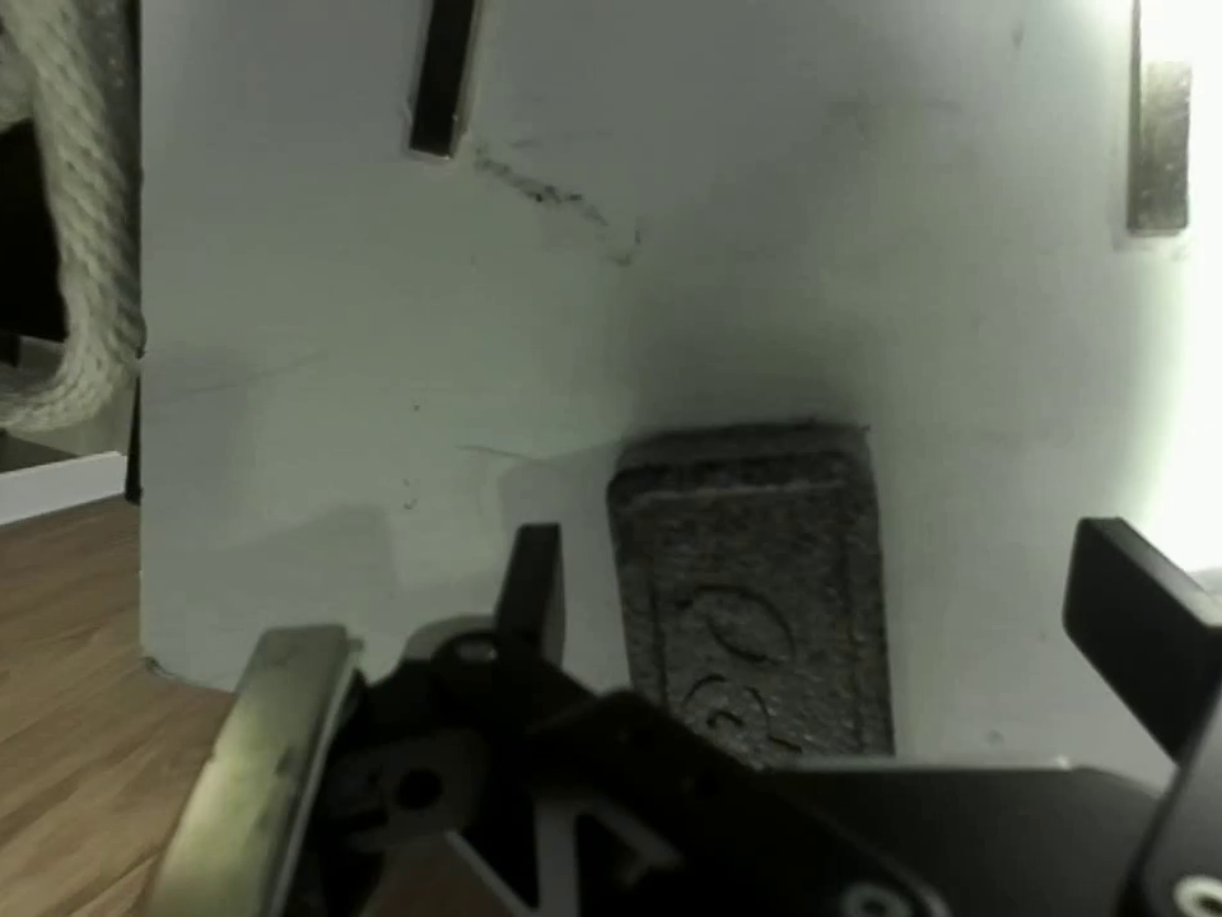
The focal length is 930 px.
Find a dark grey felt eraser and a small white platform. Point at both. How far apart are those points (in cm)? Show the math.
Dark grey felt eraser: pixel (750, 575), depth ≈ 17.7 cm
Small white platform: pixel (350, 371), depth ≈ 21.1 cm
Difference across the image ≈ 9.6 cm
Depth difference = 21.1 - 17.7 = 3.4 cm
Distance = √(difference across the image² + depth difference²) = √(9.6² + 3.4²) = 10.2 cm
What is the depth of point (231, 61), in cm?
20.4
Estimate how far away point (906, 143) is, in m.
0.18
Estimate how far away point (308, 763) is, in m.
0.09
